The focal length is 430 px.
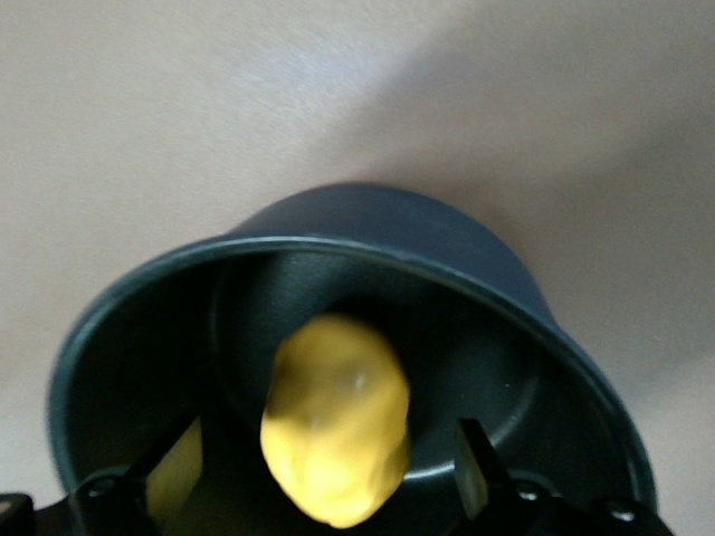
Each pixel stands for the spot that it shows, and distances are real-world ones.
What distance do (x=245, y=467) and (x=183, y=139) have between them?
0.151 m

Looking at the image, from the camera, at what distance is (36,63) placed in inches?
7.00

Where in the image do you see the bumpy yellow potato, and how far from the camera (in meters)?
(335,432), 0.149 meters

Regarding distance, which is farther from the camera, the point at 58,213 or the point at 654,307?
the point at 58,213

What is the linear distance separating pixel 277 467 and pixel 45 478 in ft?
0.736

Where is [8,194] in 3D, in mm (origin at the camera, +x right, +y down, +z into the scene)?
(-168, -36, 204)

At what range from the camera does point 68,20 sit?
169 mm

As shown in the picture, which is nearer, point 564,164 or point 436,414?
point 564,164

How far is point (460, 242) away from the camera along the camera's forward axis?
0.139m

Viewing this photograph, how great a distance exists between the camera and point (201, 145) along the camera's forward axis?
0.178 m

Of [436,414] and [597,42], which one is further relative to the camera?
[436,414]

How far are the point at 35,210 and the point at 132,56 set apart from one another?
9.3 cm

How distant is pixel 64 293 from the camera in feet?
0.722

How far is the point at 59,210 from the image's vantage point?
20.2 cm

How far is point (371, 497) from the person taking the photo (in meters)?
0.154

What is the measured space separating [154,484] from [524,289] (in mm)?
126

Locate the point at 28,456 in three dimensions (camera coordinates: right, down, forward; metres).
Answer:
(-0.212, 0.119, 0.274)

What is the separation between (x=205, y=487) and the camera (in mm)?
185
